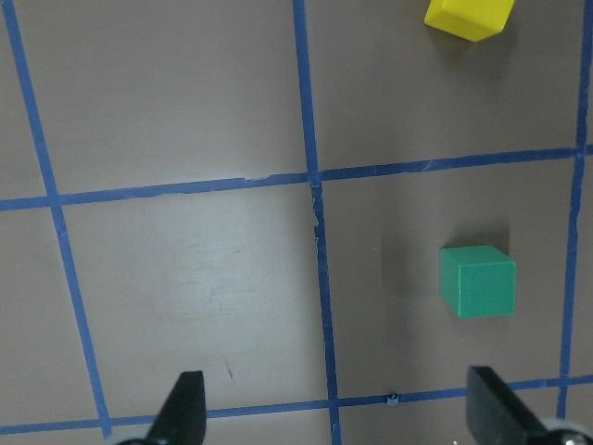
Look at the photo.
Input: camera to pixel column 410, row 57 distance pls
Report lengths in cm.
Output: Maybe 36.7 cm.
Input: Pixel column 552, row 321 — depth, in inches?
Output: 16.9 in or so.
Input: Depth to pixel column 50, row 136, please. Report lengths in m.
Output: 0.380 m, roughly.
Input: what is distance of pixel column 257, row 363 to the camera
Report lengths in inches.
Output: Pixel column 257, row 363 sits about 17.2 in away.
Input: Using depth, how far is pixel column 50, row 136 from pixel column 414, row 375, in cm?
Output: ~41.6 cm
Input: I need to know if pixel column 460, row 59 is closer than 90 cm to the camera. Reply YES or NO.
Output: YES
